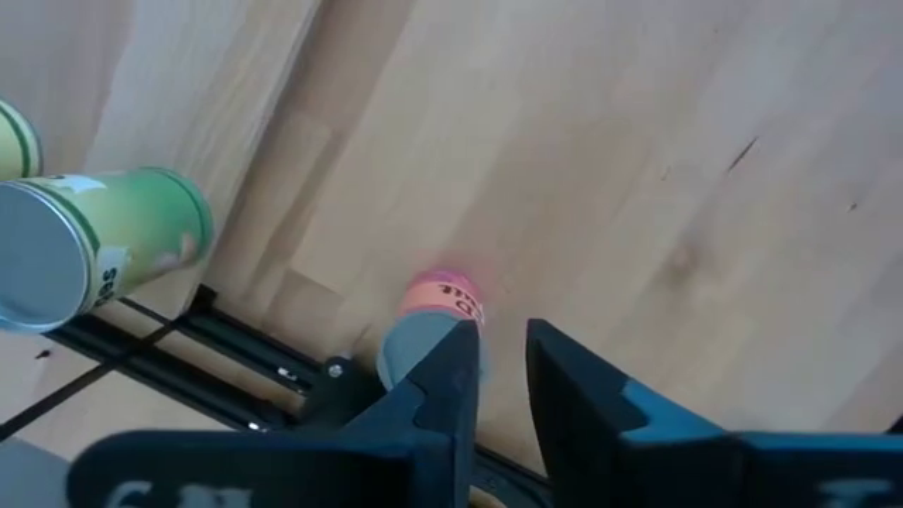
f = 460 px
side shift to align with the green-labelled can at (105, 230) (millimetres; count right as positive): -167
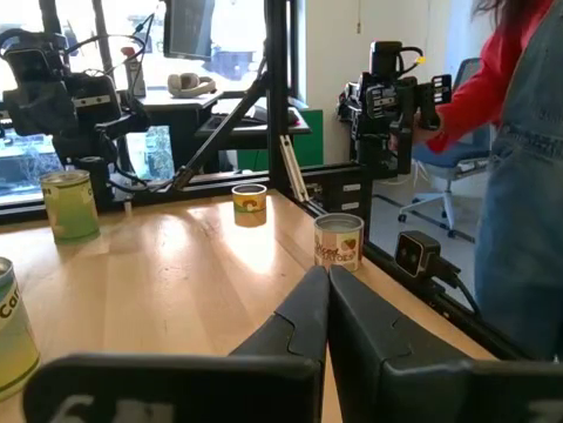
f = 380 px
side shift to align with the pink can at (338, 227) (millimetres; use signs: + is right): +52
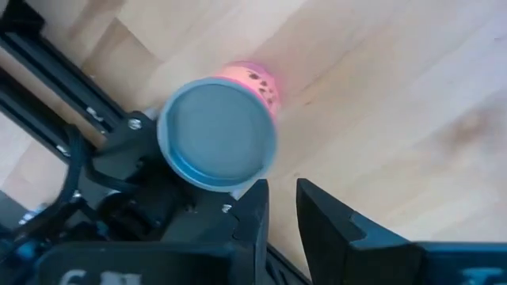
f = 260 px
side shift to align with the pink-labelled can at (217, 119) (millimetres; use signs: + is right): -31
